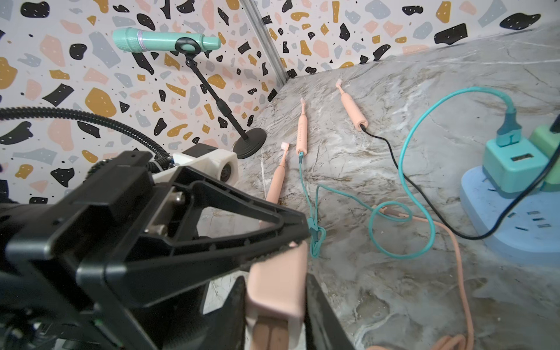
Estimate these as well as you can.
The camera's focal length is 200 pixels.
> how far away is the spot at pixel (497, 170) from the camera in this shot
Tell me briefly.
The distance from the camera to the spot at pixel (497, 170) is 18.7 centimeters.
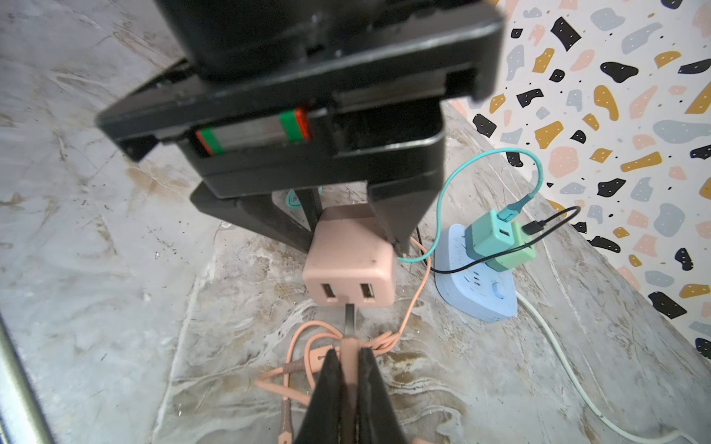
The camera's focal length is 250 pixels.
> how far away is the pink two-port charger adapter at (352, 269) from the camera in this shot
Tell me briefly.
The distance from the camera to the pink two-port charger adapter at (352, 269) is 10.5 centimeters.
